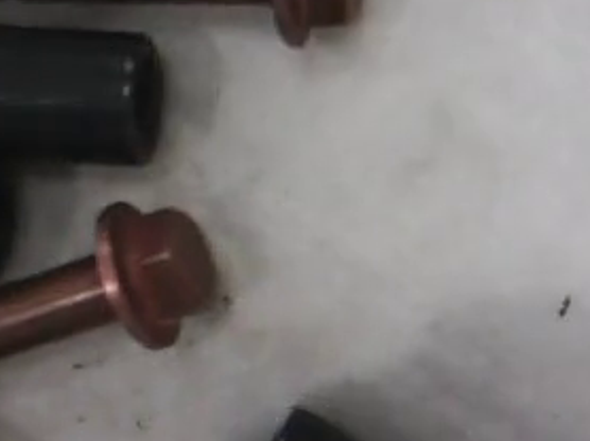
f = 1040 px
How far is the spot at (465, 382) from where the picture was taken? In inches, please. 5.2 inches
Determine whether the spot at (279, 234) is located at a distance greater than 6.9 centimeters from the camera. yes
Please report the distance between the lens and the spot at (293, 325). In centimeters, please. 13.3 centimeters
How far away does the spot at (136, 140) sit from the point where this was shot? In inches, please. 4.8 inches
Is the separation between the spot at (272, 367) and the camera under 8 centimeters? no
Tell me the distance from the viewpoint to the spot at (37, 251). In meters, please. 0.136 meters
